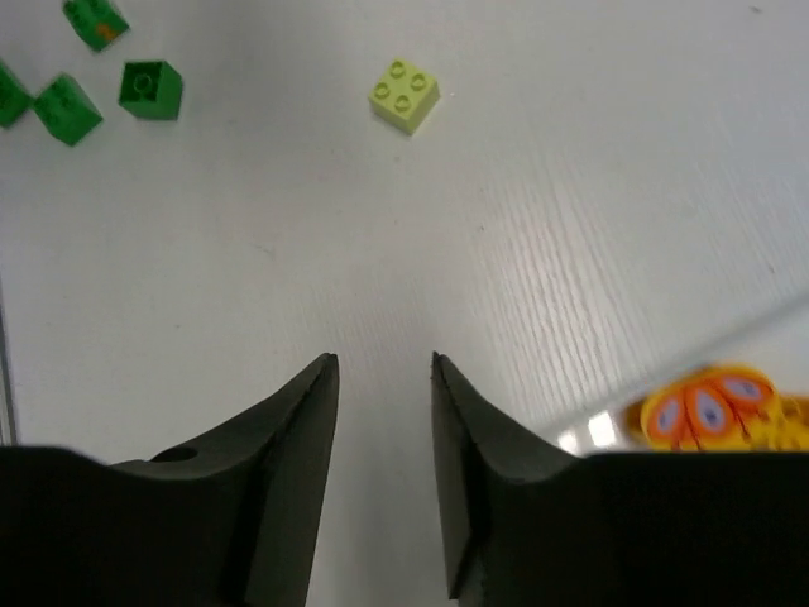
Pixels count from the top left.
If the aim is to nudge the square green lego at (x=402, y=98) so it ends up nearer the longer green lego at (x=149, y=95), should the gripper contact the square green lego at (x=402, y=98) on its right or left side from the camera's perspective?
right
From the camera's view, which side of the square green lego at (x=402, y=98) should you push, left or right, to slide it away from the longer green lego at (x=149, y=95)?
left
